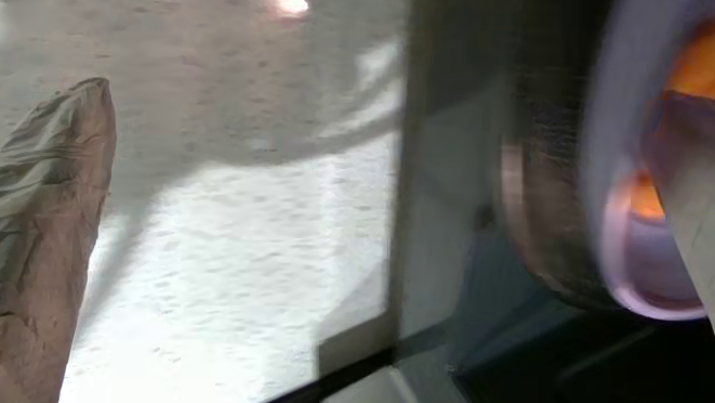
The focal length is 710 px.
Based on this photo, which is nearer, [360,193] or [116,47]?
[116,47]

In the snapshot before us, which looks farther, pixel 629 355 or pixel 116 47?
pixel 629 355

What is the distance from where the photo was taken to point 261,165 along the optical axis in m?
0.224

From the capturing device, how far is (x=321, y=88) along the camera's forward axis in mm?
213

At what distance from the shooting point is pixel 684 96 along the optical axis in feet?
0.432

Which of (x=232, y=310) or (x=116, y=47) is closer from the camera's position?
(x=116, y=47)

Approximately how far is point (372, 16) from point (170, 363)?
154mm

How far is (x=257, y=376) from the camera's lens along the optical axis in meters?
0.304

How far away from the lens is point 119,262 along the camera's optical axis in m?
0.224

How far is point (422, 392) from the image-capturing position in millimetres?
270

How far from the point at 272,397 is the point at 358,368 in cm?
4.2

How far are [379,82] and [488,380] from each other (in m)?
0.106

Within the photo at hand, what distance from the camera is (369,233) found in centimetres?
26.9

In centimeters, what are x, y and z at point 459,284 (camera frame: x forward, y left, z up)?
(22.0, -3.1, -2.5)

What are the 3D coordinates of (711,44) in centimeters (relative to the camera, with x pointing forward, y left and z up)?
(14.6, -7.2, 3.2)

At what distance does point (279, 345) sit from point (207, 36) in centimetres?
15.2

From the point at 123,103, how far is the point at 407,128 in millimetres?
94

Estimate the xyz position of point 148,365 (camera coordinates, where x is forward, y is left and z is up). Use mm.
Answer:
(266, 78, -61)

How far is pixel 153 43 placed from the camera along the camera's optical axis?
0.585ft

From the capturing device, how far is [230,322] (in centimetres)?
27.1

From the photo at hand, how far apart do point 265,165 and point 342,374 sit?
14.2cm
